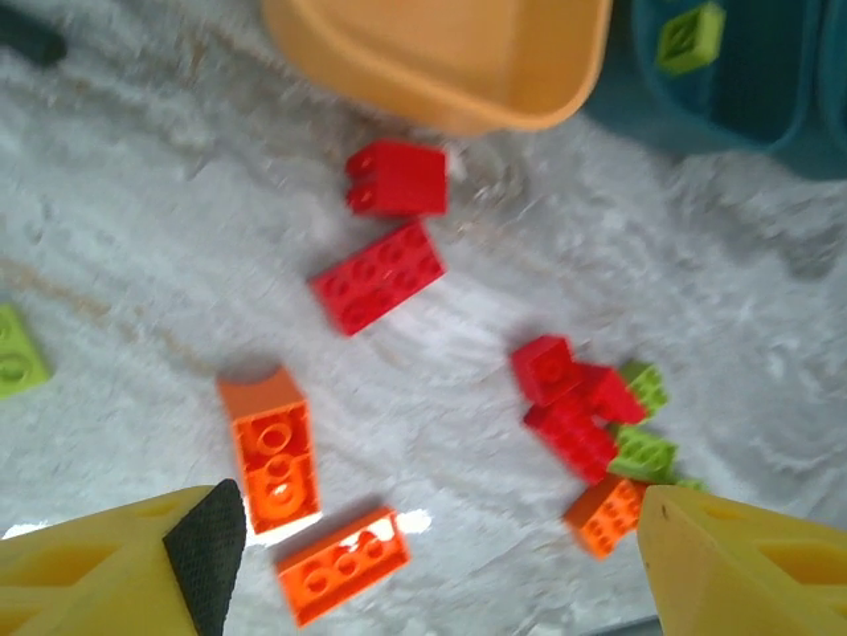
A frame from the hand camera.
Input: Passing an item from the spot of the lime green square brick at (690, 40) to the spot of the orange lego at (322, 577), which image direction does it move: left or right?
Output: Left.
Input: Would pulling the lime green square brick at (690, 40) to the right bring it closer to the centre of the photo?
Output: No.
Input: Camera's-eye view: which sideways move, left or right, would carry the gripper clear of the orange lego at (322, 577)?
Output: Right.
